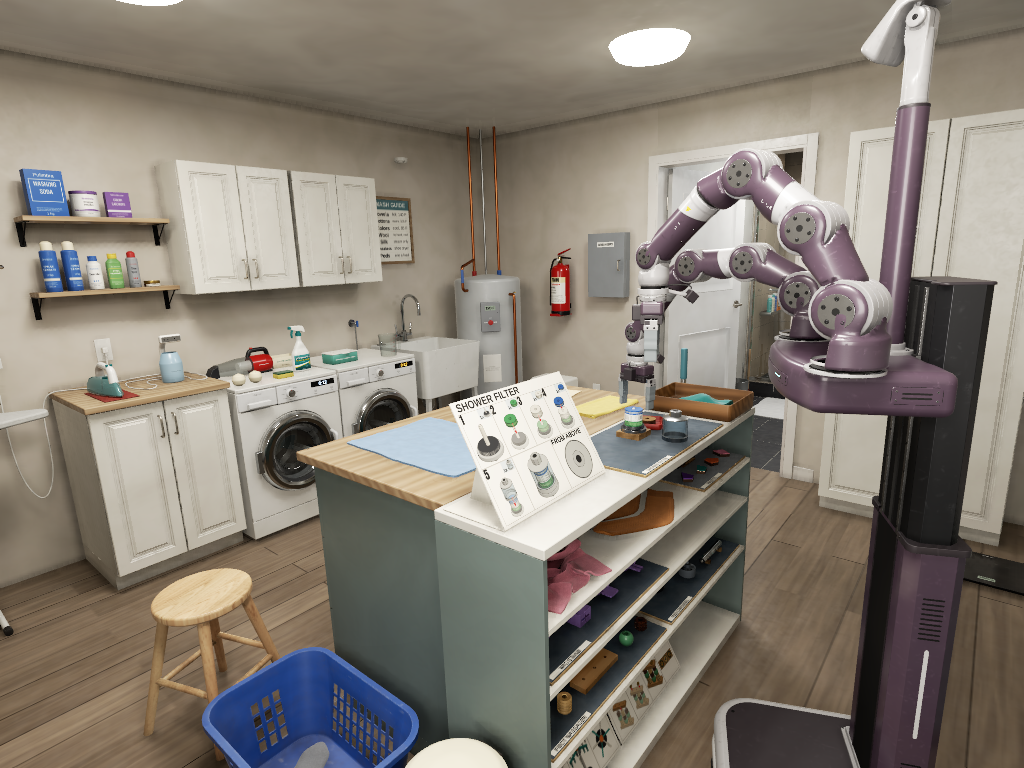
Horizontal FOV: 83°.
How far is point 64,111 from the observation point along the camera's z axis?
8.991ft

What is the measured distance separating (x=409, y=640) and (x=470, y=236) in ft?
12.552

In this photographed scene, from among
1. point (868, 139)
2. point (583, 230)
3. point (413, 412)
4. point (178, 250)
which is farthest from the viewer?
point (583, 230)

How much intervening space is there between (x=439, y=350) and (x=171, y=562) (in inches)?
77.72

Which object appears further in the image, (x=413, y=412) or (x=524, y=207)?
(x=524, y=207)

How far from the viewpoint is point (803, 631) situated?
2.266 meters

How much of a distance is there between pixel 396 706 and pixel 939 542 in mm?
1384

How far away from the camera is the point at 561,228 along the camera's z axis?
14.815 feet

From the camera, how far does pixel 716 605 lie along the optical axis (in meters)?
2.388

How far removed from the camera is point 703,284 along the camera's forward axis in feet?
14.405

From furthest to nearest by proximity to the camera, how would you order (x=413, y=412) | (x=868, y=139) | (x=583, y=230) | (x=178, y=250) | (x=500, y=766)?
1. (x=583, y=230)
2. (x=413, y=412)
3. (x=178, y=250)
4. (x=868, y=139)
5. (x=500, y=766)

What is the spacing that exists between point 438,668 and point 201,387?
6.399ft

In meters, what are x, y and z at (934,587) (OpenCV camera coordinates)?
(0.826, 0.398, 1.127)

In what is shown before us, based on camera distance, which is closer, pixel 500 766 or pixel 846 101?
pixel 500 766

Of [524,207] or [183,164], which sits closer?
[183,164]

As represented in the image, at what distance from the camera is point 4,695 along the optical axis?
206.6 centimetres

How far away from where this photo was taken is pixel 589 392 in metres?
2.450

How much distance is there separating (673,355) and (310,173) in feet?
9.085

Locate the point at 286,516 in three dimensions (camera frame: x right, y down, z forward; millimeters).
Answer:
(-1273, 748, 3256)

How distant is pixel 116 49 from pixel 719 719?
3519 millimetres

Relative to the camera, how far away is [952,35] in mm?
2771

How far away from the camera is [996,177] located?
8.334ft

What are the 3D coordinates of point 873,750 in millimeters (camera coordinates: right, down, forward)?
(807, 818, 1287)
